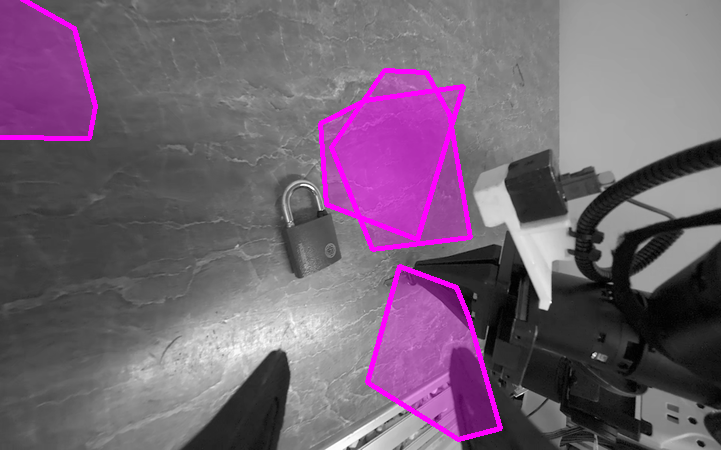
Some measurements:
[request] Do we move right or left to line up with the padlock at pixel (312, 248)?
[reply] Left.
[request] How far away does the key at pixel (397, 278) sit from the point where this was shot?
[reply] 0.252 m.
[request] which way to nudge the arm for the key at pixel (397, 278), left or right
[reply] Right.
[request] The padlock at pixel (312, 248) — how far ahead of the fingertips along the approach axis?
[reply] 0.092 m.
